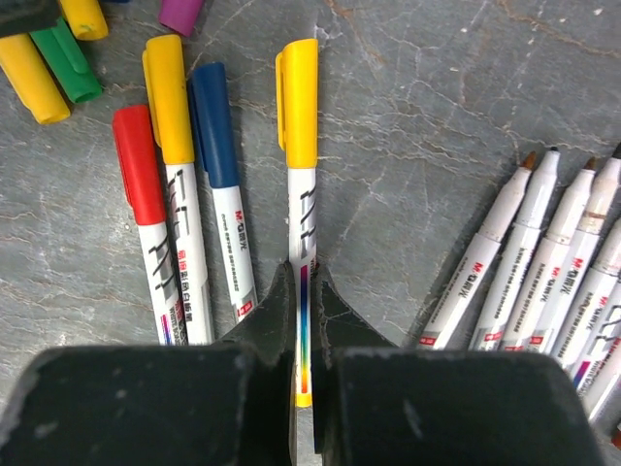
(1) Work out how long the yellow cap at pixel (x=296, y=62) is. Give it in cm.
Solution: 4.0 cm
